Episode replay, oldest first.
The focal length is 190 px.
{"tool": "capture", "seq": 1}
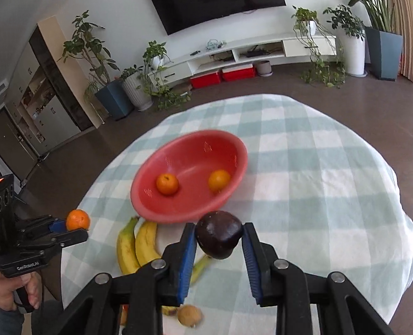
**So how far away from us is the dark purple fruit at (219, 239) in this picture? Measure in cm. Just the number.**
10.6

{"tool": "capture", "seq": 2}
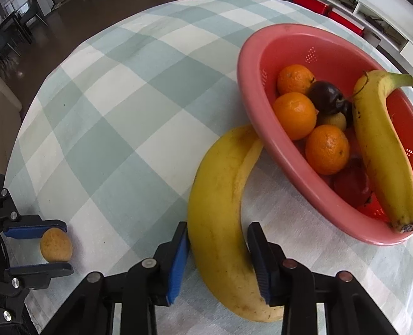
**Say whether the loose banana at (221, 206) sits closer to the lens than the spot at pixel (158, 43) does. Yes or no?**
yes

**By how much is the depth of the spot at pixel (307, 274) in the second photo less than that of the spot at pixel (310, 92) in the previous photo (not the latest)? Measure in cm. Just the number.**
127.8

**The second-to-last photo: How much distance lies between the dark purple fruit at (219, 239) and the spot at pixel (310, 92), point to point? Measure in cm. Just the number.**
164.2

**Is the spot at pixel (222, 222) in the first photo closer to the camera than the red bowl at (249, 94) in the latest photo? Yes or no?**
no

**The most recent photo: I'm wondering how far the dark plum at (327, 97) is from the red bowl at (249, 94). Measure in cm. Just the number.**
6.9

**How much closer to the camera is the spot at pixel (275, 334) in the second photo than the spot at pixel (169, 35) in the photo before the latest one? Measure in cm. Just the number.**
175.8

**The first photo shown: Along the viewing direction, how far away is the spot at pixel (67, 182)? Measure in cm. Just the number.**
196.4

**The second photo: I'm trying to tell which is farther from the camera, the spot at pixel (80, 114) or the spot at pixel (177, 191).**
spot at pixel (80, 114)

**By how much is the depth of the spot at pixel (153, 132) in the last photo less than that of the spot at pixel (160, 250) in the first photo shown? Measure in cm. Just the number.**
11.4

